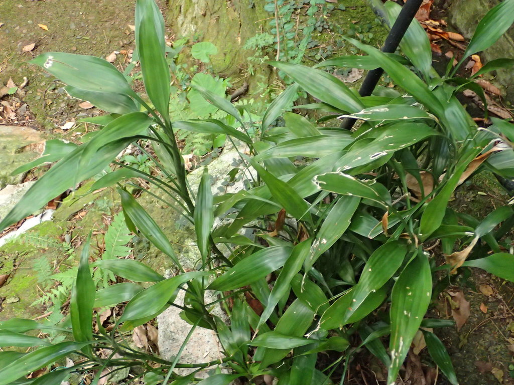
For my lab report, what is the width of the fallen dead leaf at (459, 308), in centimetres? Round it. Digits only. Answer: 4
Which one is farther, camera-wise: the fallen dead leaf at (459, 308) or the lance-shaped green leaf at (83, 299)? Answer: fallen dead leaf
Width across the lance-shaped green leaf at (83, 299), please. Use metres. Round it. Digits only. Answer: 0.03
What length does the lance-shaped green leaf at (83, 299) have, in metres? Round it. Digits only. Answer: 0.17
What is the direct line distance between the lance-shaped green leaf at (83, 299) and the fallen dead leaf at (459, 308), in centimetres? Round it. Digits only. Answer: 76
